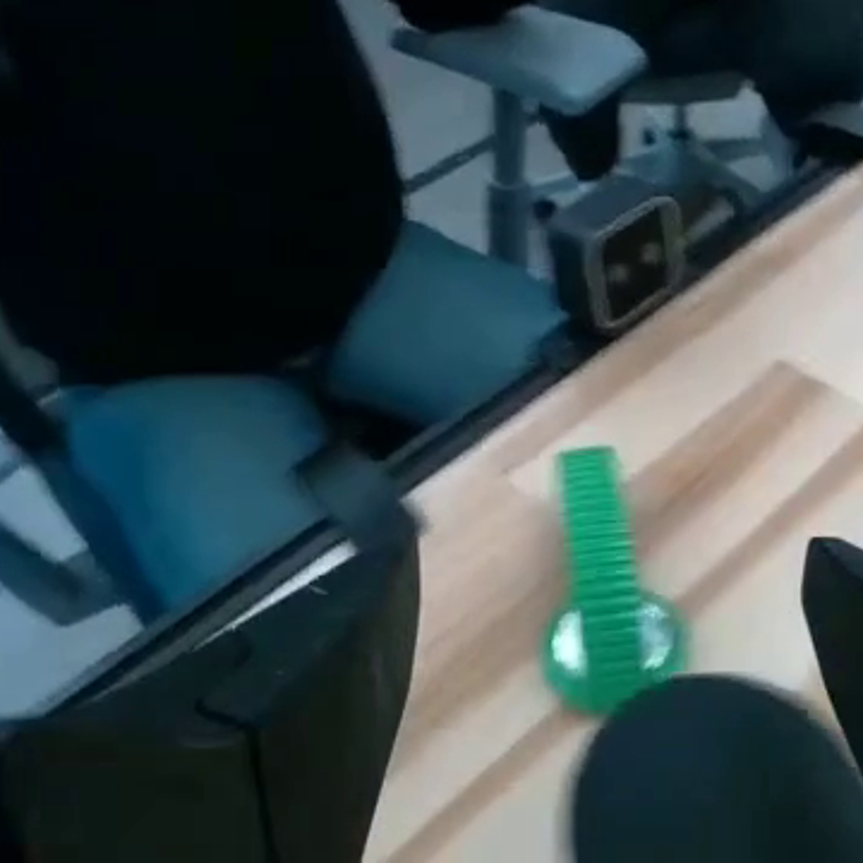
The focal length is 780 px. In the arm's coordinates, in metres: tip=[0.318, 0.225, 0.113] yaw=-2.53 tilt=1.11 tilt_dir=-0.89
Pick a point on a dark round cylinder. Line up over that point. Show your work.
Dark round cylinder: at (725, 765)
Spot straight below the gripper: (647, 835)
Gap right in the picture: about 0.013 m
Gap up in the picture: about -0.018 m (measured parallel to the ground, though from here the point appears above the landing spot)
Picture right, in the arm's axes = (cos(yaw), sin(yaw)) = (cos(-2.53), sin(-2.53)) = (-0.819, -0.574)
Picture up, in the arm's axes = (-sin(yaw), cos(yaw)) = (0.574, -0.819)
Move = gap right * picture right + gap up * picture up = 0.013 * (-0.819, -0.574) + (-0.018) * (0.574, -0.819) = (-0.021, 0.007) m
Goal = tip + move = (0.318, 0.225) + (-0.021, 0.007) = (0.297, 0.232) m
Length of the move = sqrt((-0.021)^2 + 0.007^2) = 0.022 m
Lined up already (within 0.02 m)? 0.022 >= 0.02, so no
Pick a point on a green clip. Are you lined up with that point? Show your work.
Green clip: at (598, 598)
Spot straight below the gripper: (647, 835)
Gap right in the picture: about -0.008 m
Gap up in the picture: about 0.052 m
Picture right, in the arm's axes = (cos(yaw), sin(yaw)) = (cos(-2.53), sin(-2.53)) = (-0.819, -0.574)
Picture up, in the arm's axes = (-sin(yaw), cos(yaw)) = (0.574, -0.819)
Move = gap right * picture right + gap up * picture up = -0.008 * (-0.819, -0.574) + 0.052 * (0.574, -0.819) = (0.036, -0.038) m
Goal = tip + move = (0.318, 0.225) + (0.036, -0.038) = (0.354, 0.187) m
Length of the move = sqrt(0.036^2 + (-0.038)^2) = 0.052 m
Lined up (within 0.02 m)? 0.052 >= 0.02, so no
